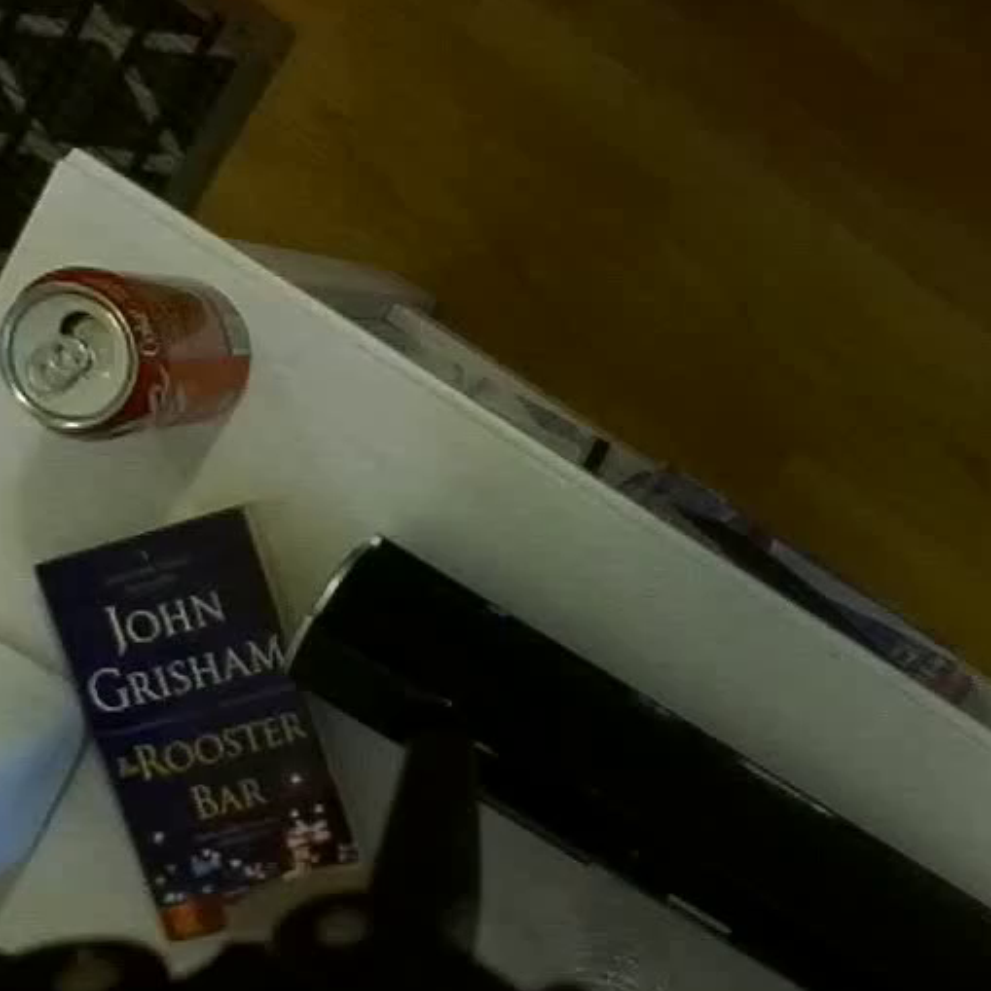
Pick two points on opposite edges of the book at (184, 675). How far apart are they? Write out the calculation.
Physical span ≈ 17.2 cm
Opposite edges: (138, 536), (254, 884)
Span in the image = √((254 - 138)² + (884 - 536)²) = 367 px
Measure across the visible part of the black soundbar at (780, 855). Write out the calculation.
Physical span ≈ 7.0 cm
Opposite edges: (730, 939), (814, 801)
Span in the image = √((814 - 730)² + (939 - 801)²) = 162 px
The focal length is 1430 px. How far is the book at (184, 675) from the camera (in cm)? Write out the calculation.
Distance = focal length × physical span / span in the image = 1430 × 17.2 / 367 = 67.0 cm
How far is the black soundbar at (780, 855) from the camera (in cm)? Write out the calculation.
Distance = focal length × physical span / span in the image = 1430 × 7.0 / 162 = 61.8 cm
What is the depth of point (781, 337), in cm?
120.0
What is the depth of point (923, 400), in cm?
119.4
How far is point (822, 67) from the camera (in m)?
1.152
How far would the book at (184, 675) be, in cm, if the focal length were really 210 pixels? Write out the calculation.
Distance = focal length × physical span / span in the image = 210 × 17.2 / 367 = 9.8 cm
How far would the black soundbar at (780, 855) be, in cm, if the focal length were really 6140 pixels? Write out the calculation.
Distance = focal length × physical span / span in the image = 6140 × 7.0 / 162 = 265.3 cm
